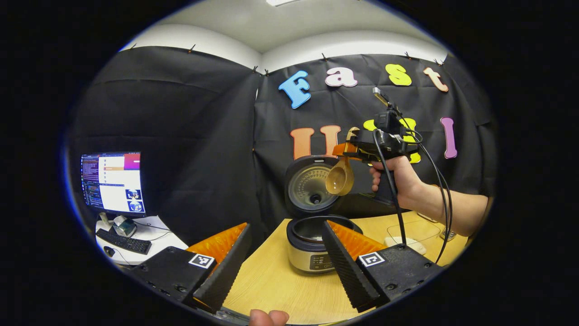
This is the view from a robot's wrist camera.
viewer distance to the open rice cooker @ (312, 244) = 30.4 centimetres.
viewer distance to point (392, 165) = 19.8 centimetres.
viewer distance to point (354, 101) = 73.3 centimetres.
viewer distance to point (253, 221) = 90.7 centimetres.
